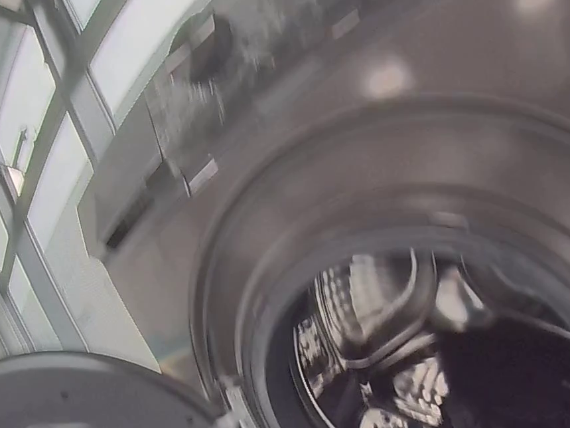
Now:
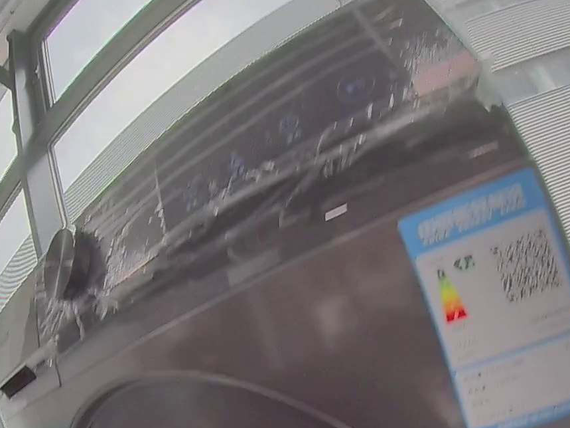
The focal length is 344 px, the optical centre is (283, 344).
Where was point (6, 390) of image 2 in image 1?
[112, 242]
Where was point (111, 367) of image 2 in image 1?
[265, 136]
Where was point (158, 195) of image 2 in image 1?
out of view
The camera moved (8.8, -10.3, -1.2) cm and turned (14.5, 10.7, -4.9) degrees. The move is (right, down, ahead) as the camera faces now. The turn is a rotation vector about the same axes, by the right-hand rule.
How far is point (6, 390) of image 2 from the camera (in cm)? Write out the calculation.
In image 1: (112, 242)
Lens distortion: too large to triangulate
Depth by eye ≈ 35.1 cm
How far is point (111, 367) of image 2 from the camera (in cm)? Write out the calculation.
In image 1: (265, 136)
Lens distortion: too large to triangulate
Depth by eye ≈ 24.8 cm
